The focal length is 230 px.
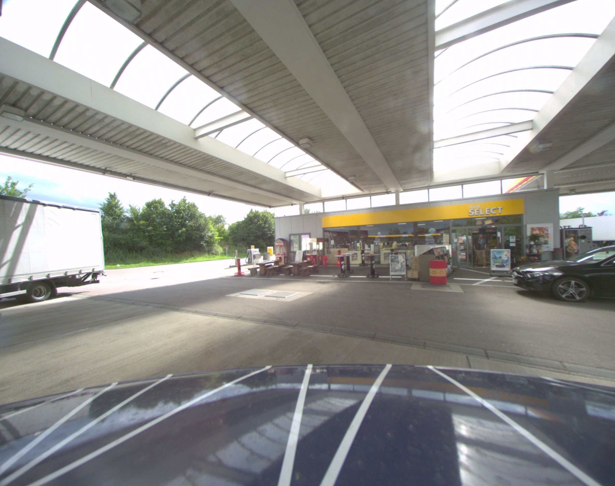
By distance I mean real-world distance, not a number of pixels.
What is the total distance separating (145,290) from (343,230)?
40.8 ft

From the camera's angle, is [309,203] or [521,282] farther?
[309,203]

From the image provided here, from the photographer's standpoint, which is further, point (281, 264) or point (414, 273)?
point (281, 264)

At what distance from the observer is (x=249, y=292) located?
30.7 ft

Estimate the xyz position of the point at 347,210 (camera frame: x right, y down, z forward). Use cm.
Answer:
(287, -229, 1675)

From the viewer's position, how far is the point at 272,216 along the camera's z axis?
154 ft

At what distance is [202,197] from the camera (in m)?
14.6

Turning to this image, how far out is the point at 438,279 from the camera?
8.56m

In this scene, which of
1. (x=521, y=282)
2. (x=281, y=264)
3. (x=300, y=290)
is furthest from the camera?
(x=281, y=264)

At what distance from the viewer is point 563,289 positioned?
6070mm

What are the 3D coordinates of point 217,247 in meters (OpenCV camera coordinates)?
(-14.00, 0.74, 36.32)

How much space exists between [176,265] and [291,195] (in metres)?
18.0

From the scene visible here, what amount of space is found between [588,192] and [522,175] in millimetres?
11810

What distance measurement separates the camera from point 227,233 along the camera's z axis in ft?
133

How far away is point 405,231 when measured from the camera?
880 inches

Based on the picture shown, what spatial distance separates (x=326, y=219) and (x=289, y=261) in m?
4.54

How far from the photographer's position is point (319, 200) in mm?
17689

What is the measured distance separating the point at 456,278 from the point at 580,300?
4.65m

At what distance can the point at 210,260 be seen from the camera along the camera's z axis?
102 ft

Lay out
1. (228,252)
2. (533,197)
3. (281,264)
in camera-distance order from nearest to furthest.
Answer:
1. (533,197)
2. (281,264)
3. (228,252)

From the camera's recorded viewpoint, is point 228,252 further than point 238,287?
Yes

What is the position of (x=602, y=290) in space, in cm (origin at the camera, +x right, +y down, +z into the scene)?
(721, 117, 560)

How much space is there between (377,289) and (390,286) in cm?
83
